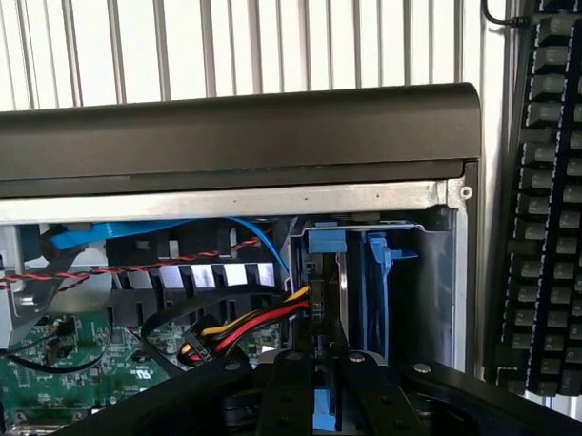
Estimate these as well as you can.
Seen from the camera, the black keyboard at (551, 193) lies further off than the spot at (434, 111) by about 13.7 cm.
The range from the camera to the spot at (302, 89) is 31.7 cm.
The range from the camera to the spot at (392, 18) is 30.7 cm.
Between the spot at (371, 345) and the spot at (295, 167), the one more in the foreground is the spot at (295, 167).
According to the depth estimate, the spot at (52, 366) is 33.1 cm from the camera.
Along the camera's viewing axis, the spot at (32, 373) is 33.6 cm out.
